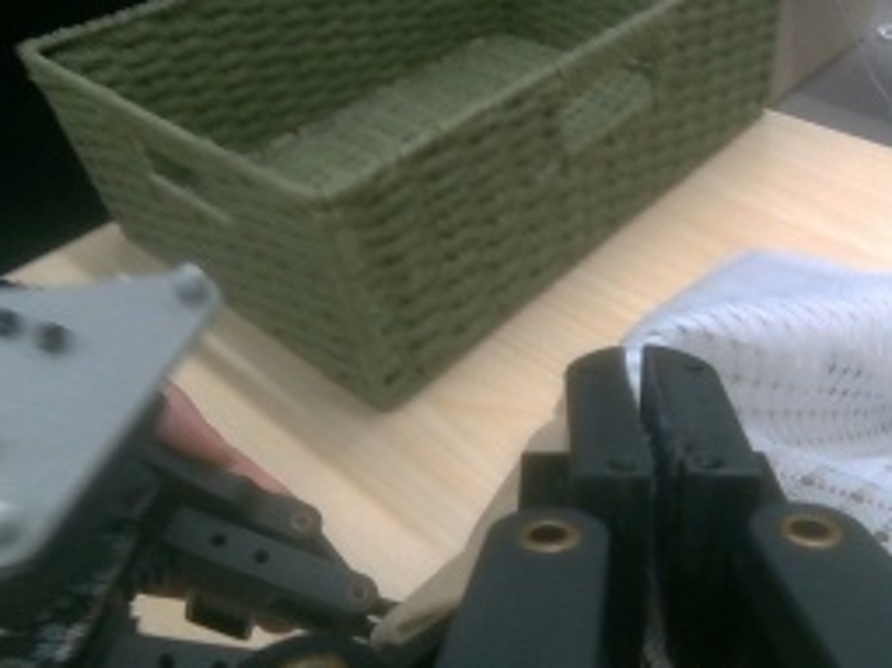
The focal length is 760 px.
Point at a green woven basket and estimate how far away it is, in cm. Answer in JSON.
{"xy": [376, 124], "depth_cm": 55.7}
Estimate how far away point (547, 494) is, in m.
0.08
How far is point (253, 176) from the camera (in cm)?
30.7
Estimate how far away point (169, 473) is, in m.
0.17
